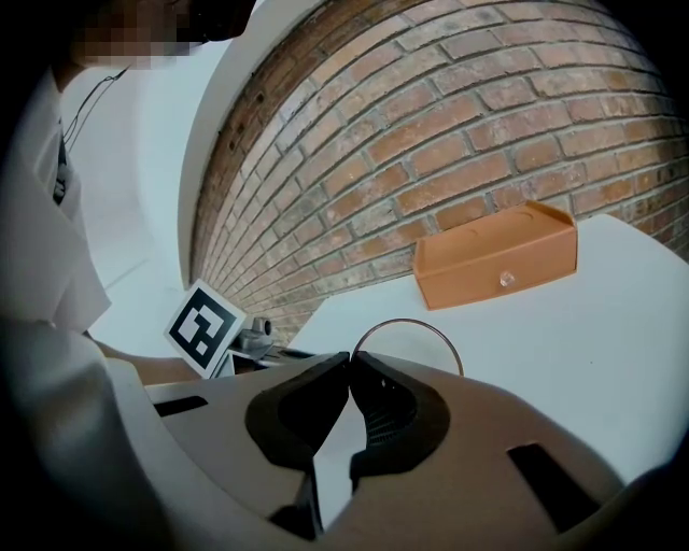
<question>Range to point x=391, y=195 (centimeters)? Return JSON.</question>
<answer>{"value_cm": 31.2}</answer>
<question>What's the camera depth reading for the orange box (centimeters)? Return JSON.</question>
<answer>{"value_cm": 16.4}</answer>
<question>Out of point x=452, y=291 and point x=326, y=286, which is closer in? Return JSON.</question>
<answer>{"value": "point x=452, y=291"}</answer>
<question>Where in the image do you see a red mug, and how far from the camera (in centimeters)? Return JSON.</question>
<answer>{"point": null, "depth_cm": null}</answer>
